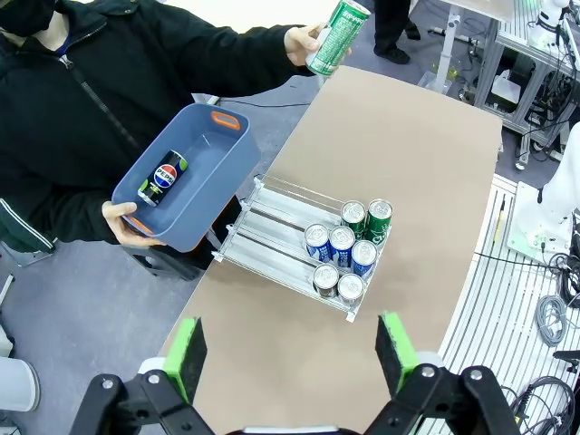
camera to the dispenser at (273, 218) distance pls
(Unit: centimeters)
84.5

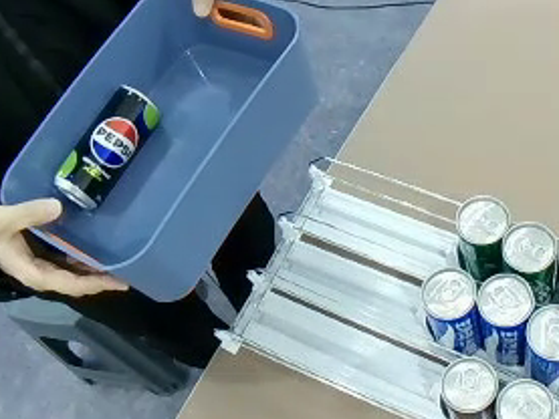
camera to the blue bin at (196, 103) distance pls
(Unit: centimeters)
73.6

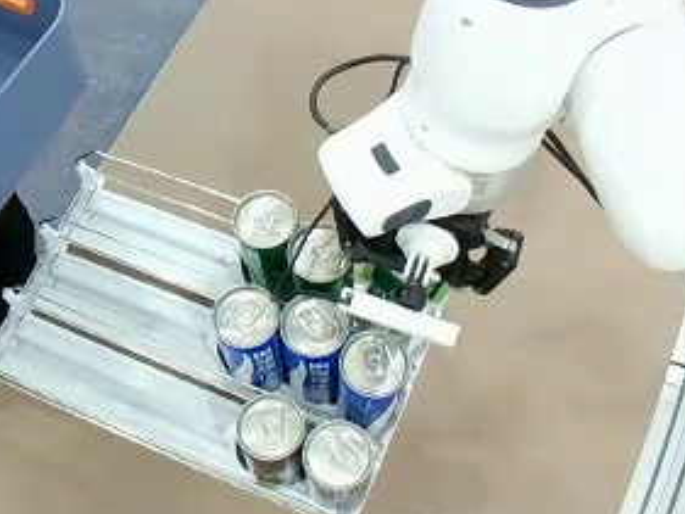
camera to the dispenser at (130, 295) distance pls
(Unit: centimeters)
80.7

